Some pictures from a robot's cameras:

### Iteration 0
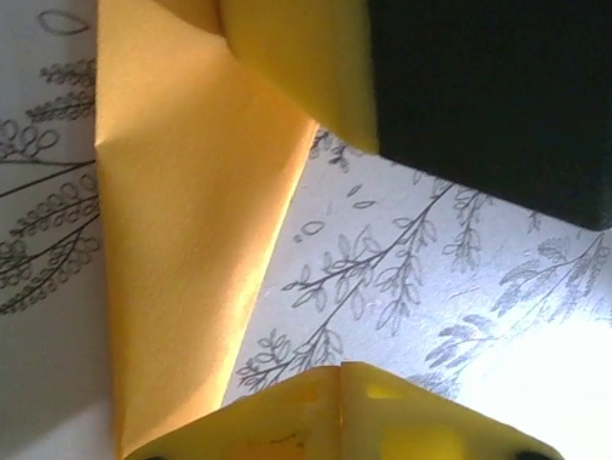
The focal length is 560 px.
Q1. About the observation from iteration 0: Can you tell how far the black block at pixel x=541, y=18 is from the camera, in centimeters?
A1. 6.0 centimeters

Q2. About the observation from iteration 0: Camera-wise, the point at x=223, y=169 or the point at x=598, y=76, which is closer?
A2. The point at x=598, y=76


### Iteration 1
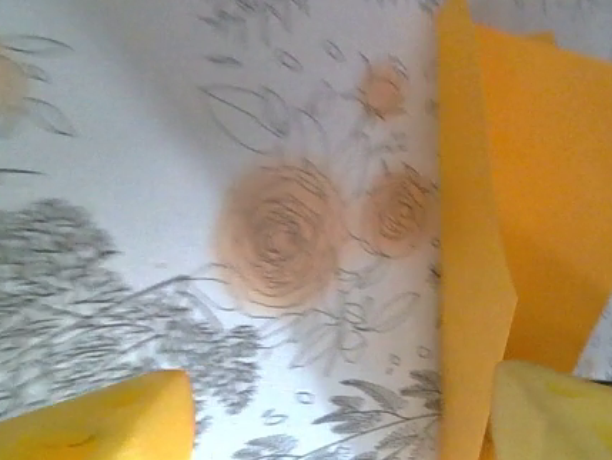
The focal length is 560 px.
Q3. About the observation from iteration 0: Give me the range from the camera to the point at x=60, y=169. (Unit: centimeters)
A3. 9.0 centimeters

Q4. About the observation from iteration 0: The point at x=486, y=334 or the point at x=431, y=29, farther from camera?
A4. The point at x=486, y=334

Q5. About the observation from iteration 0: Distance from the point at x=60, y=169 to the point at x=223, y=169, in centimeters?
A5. 2.7 centimeters

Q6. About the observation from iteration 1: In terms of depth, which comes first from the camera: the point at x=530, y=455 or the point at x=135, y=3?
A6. The point at x=530, y=455

